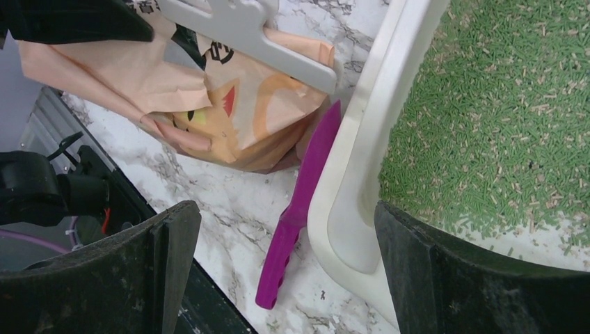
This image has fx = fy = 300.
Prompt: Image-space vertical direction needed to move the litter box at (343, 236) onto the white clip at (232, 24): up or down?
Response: up

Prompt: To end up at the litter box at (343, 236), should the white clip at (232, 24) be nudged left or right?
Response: right

